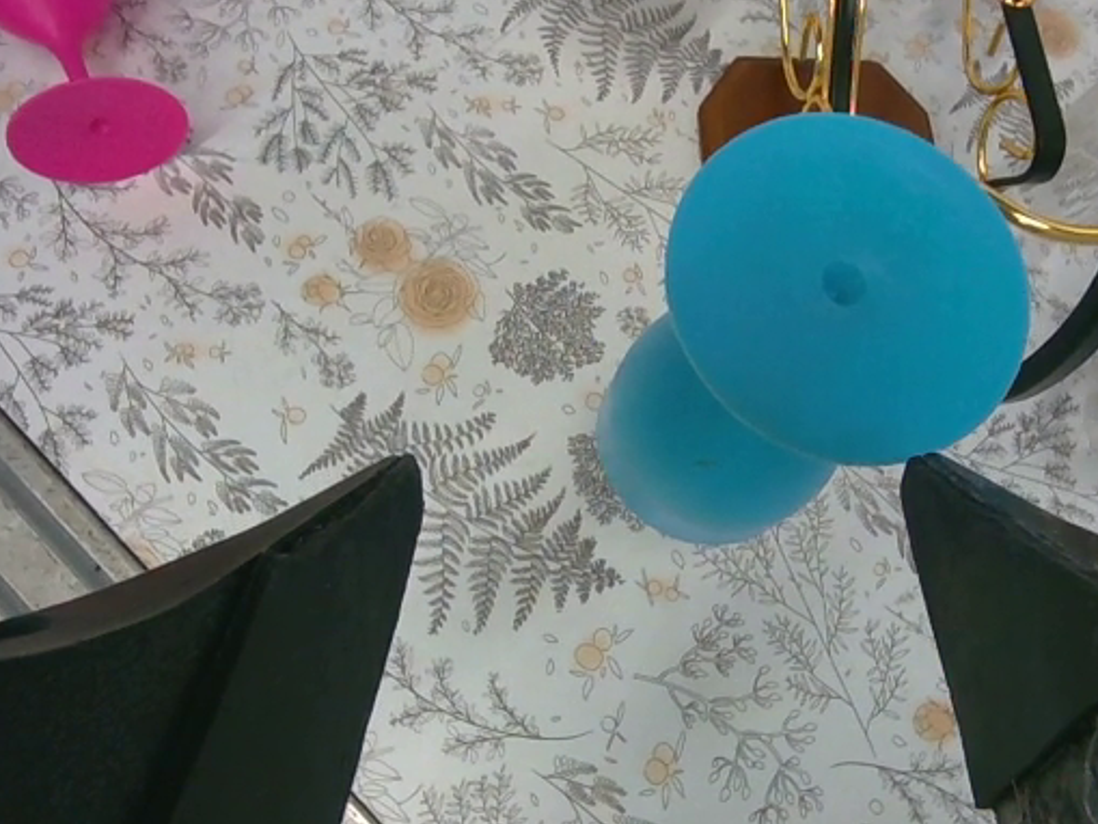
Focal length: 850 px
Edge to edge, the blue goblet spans 6.8 cm.
